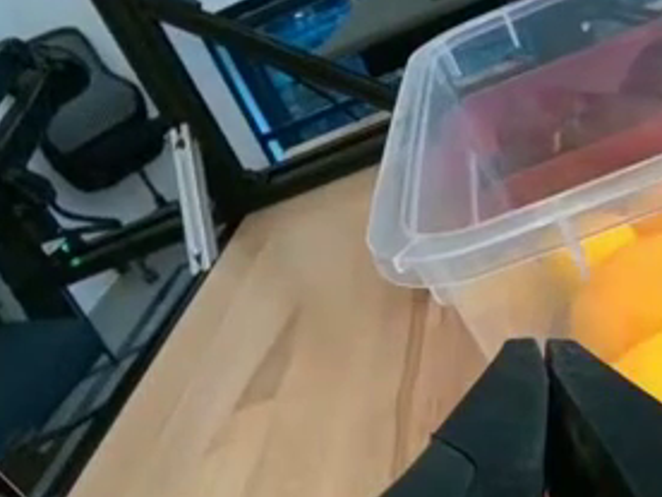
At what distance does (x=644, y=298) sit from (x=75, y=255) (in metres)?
0.834

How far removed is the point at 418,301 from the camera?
487 millimetres

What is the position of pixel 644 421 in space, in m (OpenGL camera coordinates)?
(0.031, -0.017, -0.074)

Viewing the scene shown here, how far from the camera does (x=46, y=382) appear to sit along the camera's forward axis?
1629 millimetres

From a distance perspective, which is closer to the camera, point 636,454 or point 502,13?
point 636,454

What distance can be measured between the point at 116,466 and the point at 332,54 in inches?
28.16

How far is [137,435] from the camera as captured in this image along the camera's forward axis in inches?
20.25

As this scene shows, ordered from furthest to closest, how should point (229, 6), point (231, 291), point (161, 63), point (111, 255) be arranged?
point (229, 6) > point (111, 255) > point (161, 63) > point (231, 291)

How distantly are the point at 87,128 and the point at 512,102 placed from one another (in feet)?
11.470

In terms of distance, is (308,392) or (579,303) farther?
(308,392)

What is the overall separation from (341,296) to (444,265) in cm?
37.5

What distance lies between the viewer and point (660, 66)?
374 mm

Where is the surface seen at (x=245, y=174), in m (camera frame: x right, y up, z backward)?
(-0.082, 0.076, -0.818)

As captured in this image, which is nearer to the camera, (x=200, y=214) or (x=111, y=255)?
(x=200, y=214)

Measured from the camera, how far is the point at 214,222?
2.701ft

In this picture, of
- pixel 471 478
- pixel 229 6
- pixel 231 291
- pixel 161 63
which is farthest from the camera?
pixel 229 6

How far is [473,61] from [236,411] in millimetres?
248

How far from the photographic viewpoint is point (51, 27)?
11.057 ft

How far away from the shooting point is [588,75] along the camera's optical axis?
38.4cm

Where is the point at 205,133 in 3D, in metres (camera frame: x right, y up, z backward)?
(-0.118, 0.113, -0.795)

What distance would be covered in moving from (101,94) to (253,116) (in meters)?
0.653

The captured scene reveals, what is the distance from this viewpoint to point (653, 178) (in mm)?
155

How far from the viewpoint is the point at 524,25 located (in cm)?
38.0
